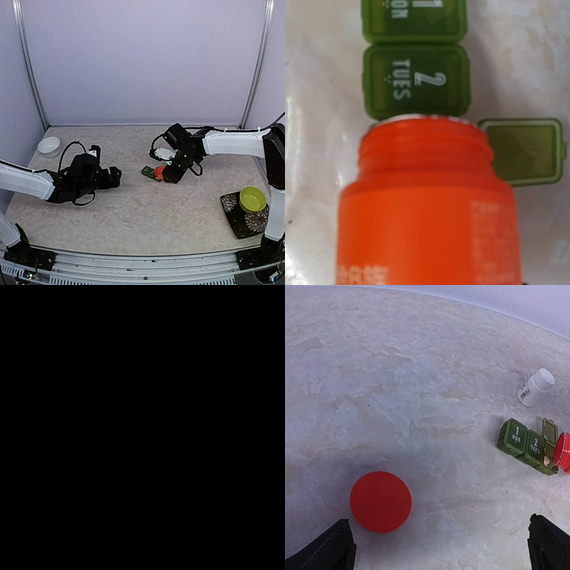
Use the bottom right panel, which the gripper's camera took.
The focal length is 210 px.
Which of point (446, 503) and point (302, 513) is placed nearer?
point (302, 513)

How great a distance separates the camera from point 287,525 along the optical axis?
14.0 cm

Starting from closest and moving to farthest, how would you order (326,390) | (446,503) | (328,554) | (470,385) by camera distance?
(328,554), (446,503), (326,390), (470,385)

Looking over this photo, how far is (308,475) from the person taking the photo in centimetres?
16.7

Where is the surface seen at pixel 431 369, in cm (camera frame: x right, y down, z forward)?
(0.6, -7.8, 27.3)

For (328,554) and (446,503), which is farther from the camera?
(446,503)

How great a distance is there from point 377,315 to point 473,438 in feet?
0.81

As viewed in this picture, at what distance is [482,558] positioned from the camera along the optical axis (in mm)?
171

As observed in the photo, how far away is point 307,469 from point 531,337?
1.698 ft

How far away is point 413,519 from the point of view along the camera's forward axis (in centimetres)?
17.6

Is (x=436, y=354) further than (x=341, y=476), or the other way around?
(x=436, y=354)

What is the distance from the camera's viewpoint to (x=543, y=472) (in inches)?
9.26

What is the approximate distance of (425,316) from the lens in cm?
33.8

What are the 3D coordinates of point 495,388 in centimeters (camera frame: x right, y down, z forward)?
(9.9, -5.7, 29.2)

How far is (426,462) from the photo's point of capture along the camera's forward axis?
20.7 centimetres

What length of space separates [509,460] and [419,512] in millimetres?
125

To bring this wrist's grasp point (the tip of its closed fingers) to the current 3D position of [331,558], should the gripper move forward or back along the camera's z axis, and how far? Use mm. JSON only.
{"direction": "back", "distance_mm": 22}

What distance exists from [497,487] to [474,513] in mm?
42

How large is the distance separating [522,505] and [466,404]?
0.462 feet

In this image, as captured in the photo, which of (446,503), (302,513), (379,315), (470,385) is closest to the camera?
(302,513)

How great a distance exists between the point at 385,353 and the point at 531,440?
0.22 m

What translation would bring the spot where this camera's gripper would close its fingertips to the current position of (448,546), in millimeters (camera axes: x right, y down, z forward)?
(13, 58, 77)

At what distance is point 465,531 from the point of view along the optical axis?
182mm

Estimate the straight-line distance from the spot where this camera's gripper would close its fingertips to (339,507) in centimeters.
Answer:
11.0

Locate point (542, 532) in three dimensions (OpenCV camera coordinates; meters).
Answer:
(0.051, 0.047, 0.075)

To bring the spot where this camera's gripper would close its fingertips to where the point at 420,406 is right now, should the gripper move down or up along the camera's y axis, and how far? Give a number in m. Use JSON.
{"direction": "up", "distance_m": 0.076}

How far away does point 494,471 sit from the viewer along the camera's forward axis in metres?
0.22
